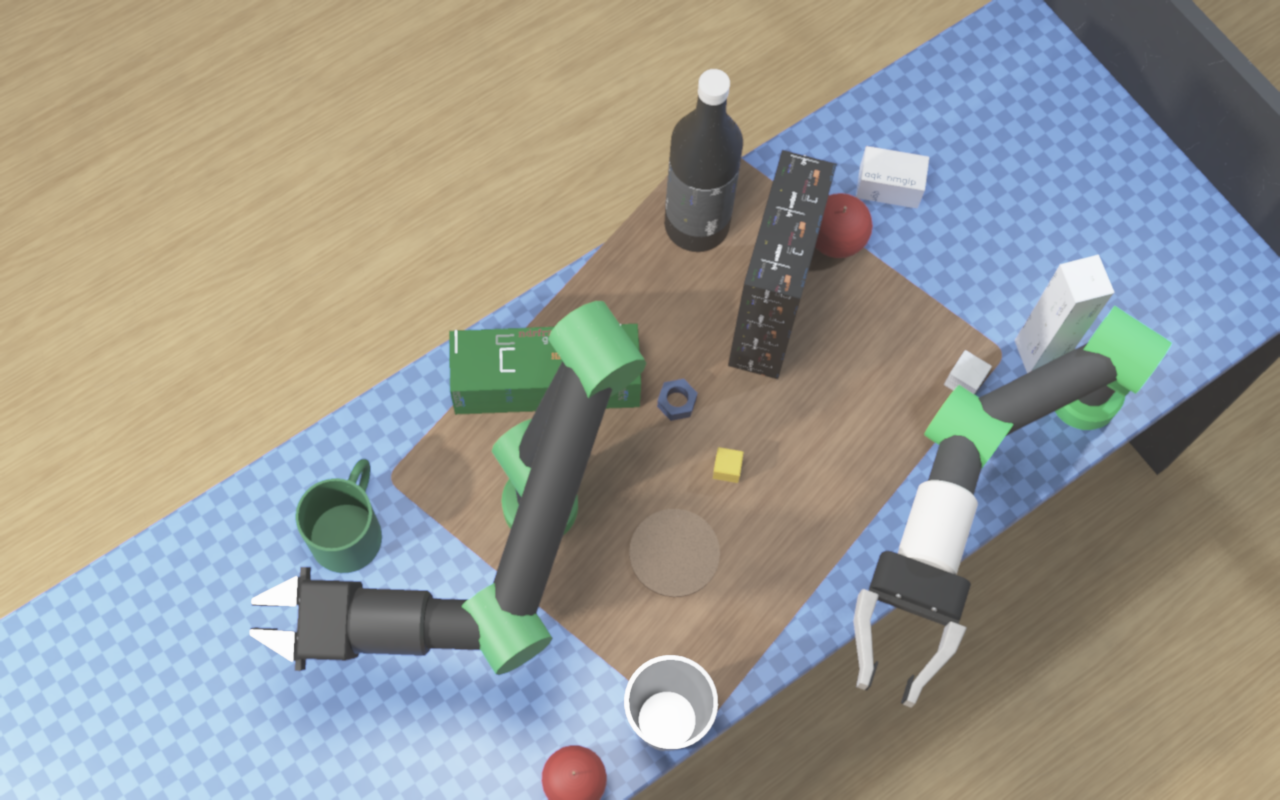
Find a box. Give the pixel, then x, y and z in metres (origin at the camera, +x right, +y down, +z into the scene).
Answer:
(892, 177), at (0.286, -0.252, 1.881)

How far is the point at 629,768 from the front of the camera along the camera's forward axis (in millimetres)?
1685

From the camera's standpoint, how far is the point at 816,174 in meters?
1.682

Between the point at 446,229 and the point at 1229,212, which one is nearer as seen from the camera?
the point at 1229,212

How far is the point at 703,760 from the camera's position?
2292 millimetres

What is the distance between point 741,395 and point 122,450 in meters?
1.061

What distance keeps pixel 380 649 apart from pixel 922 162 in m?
0.840

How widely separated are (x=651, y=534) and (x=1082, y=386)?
0.481 metres

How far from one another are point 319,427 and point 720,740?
31.83 inches

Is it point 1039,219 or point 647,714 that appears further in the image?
point 1039,219

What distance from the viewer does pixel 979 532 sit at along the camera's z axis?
1782mm

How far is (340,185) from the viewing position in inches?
102.14

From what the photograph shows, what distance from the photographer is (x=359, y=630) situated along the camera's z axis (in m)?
1.493

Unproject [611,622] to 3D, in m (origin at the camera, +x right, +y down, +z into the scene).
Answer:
(-0.030, 0.233, 1.736)

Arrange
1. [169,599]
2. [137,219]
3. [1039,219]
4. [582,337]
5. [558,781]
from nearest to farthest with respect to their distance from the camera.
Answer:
1. [582,337]
2. [558,781]
3. [169,599]
4. [1039,219]
5. [137,219]

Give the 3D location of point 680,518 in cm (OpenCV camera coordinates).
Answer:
(4.3, 12.7, 177.4)

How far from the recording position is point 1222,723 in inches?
91.62

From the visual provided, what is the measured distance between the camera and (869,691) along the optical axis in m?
2.331
